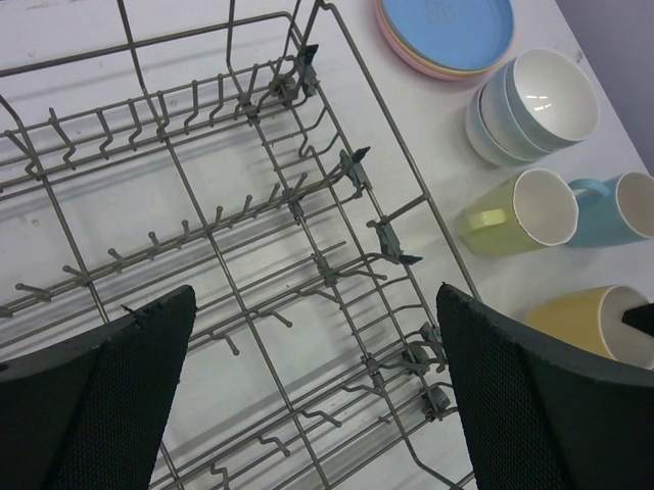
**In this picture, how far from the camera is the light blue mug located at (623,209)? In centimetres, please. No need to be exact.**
48 centimetres

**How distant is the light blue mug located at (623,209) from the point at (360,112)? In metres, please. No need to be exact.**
0.34 metres

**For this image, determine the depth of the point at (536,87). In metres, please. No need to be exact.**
0.47 metres

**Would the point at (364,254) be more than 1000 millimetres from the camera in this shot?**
No

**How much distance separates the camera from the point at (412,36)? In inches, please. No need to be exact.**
20 inches

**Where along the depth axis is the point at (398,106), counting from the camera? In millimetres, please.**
520 millimetres

